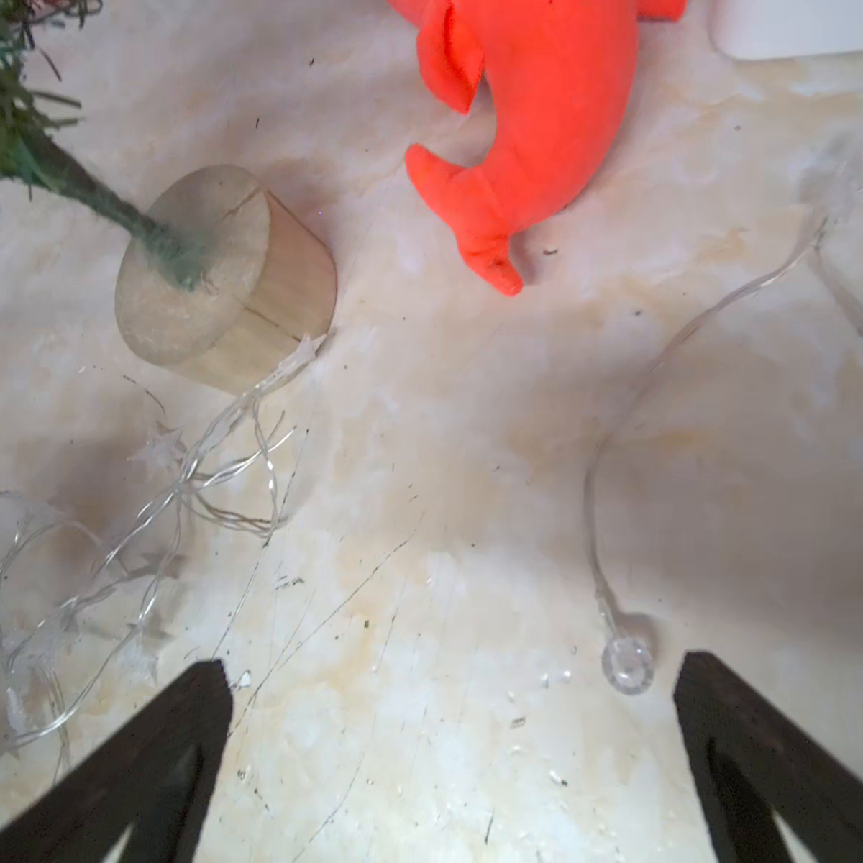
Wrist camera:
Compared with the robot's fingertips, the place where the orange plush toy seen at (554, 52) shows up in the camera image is higher.
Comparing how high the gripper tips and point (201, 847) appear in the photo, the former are higher.
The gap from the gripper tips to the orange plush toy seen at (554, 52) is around 20.1 cm.
